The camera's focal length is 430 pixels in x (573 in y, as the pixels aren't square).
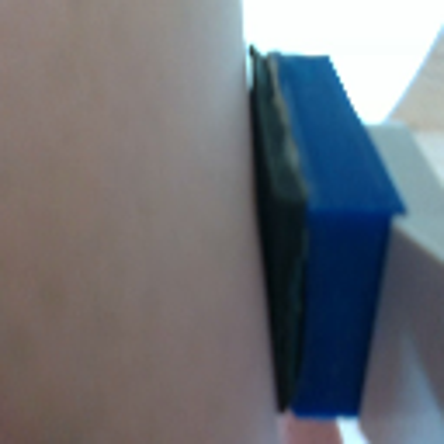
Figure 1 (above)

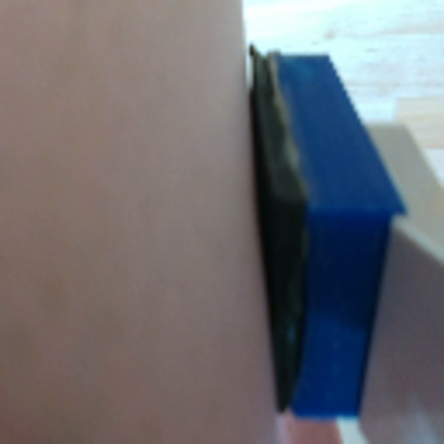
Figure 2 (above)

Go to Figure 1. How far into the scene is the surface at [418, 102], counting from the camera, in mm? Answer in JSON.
{"value_mm": 1035}
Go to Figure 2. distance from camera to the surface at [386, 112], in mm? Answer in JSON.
{"value_mm": 325}
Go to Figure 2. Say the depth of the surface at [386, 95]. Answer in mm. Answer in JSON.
{"value_mm": 318}
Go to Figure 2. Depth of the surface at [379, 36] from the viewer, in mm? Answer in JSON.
{"value_mm": 299}
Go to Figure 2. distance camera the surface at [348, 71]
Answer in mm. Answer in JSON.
{"value_mm": 311}
